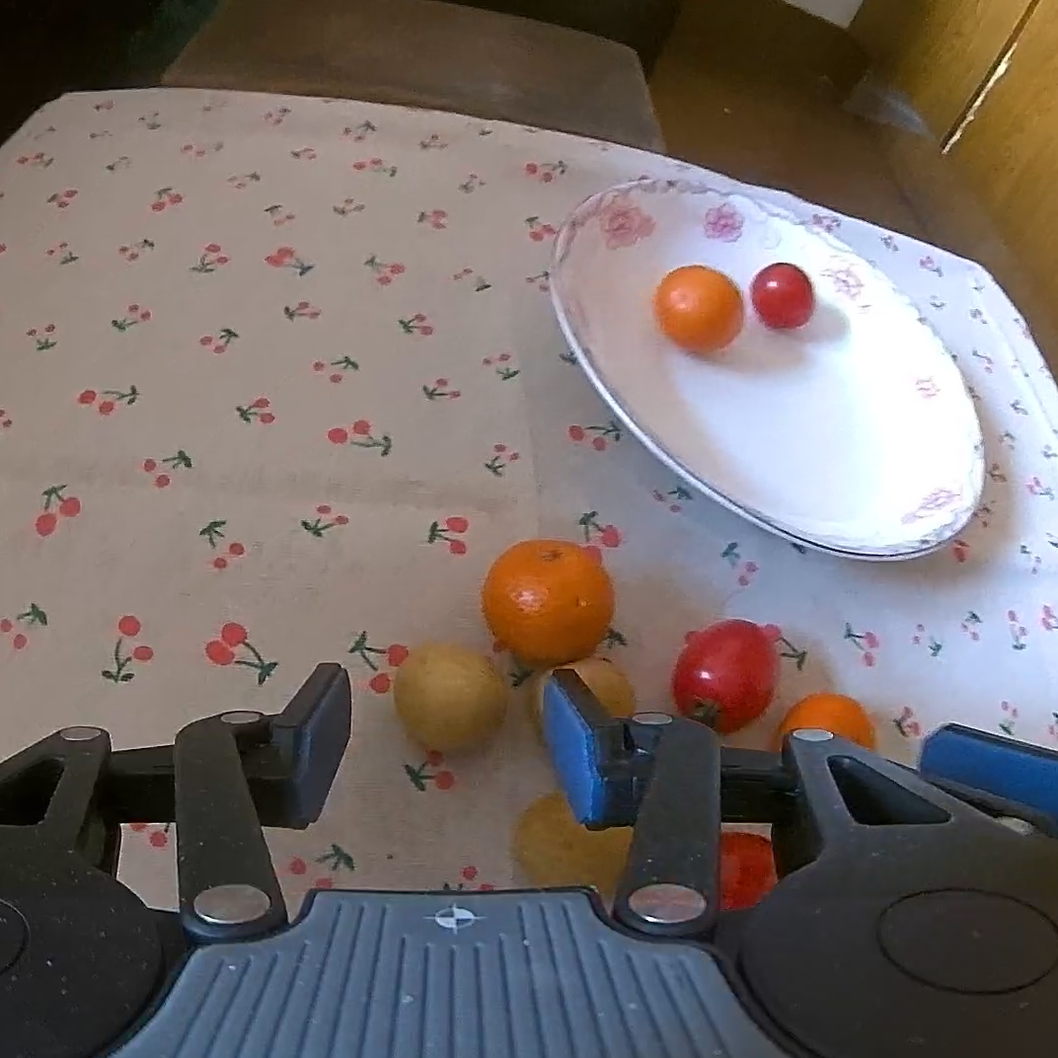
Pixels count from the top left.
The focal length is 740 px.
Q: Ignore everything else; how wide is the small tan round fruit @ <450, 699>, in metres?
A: 0.028
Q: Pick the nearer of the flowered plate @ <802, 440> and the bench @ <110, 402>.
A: bench
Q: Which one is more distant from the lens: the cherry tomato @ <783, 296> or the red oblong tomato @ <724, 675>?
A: cherry tomato
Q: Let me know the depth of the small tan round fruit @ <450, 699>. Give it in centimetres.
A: 17.1
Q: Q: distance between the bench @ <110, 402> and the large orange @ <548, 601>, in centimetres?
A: 14.8
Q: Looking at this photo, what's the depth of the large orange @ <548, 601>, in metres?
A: 0.181
